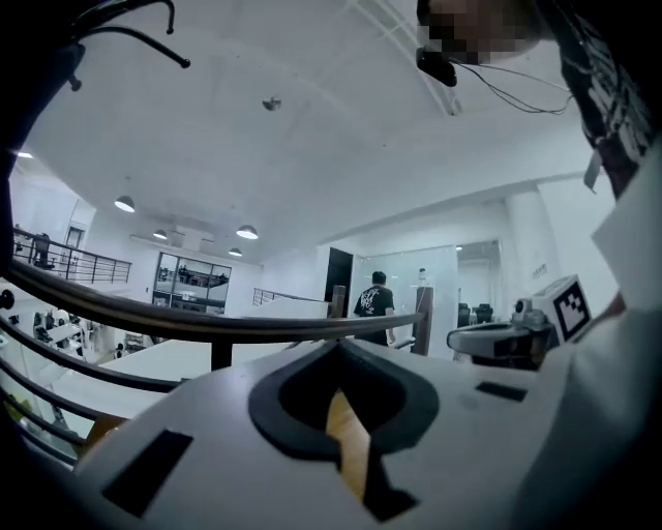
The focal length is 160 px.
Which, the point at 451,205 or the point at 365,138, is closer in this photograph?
the point at 451,205

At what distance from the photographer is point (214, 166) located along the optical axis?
8.809 feet

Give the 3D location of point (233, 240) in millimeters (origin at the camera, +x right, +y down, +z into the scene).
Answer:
(-3968, -894, 5495)

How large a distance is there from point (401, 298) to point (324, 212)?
2.675 metres

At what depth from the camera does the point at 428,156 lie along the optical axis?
1.563 m

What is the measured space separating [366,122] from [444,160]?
4.441 feet

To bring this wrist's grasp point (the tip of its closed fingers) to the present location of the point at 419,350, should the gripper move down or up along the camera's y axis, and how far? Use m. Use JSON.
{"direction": "down", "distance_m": 0.785}

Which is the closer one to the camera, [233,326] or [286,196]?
[233,326]

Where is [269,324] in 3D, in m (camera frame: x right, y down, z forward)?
(-0.205, 0.195, 0.456)

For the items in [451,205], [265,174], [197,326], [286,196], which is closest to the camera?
[197,326]

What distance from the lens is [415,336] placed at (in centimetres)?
121.1

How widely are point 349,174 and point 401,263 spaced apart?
2.435 metres

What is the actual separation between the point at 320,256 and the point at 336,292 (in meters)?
1.416

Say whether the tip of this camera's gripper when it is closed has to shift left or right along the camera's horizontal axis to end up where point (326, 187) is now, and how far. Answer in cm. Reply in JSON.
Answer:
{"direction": "left", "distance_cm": 17.9}

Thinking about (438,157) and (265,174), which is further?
(265,174)

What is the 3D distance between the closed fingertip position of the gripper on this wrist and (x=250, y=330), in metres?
0.426

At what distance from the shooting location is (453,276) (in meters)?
2.759

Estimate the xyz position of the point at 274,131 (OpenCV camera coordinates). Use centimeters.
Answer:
(-102.9, -228.1, 213.6)

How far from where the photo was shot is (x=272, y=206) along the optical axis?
4.278 m

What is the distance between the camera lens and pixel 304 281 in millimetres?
3862

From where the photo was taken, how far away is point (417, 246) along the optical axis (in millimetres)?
3420

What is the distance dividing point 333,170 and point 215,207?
12.858ft

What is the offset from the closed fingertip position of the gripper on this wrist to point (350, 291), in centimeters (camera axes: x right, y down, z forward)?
(44.5, 73.7, 421.0)

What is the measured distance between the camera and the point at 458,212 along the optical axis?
2.609 m

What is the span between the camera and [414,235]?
3.448 meters

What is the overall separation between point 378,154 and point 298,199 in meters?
2.425

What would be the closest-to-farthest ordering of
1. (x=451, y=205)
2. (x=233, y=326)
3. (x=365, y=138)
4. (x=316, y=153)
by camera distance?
(x=233, y=326) → (x=451, y=205) → (x=365, y=138) → (x=316, y=153)
